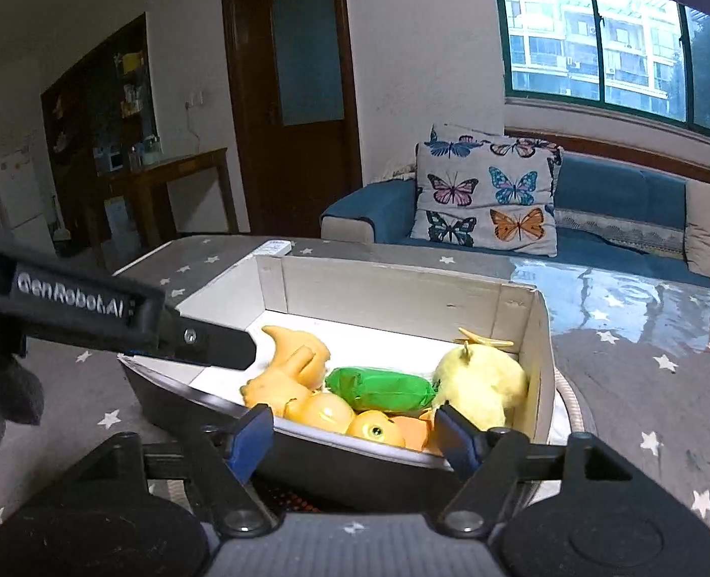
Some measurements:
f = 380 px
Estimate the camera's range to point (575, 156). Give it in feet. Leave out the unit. 4.8
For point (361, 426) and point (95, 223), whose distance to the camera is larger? point (95, 223)
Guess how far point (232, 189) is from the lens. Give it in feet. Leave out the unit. 8.1
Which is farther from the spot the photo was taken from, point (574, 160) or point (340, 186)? point (340, 186)
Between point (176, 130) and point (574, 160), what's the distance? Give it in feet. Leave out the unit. 8.4
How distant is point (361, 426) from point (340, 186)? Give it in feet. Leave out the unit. 7.5
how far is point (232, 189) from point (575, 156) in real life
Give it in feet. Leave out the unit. 7.0
